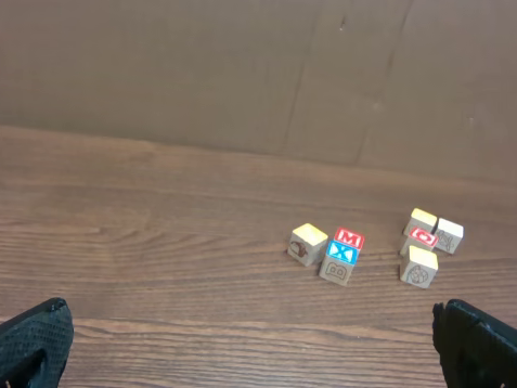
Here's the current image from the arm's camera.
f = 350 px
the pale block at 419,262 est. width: 34 millimetres
